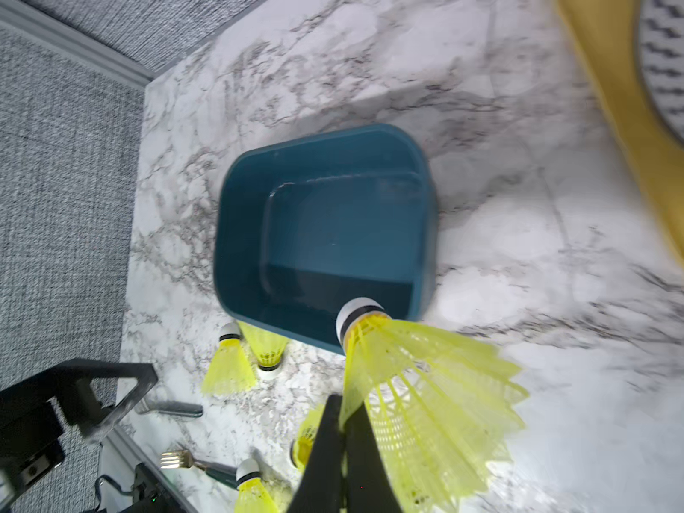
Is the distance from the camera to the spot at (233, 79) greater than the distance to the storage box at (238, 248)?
Yes.
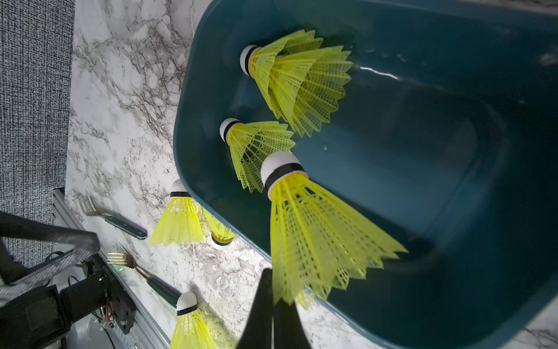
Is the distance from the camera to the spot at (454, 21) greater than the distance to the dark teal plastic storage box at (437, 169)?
No.
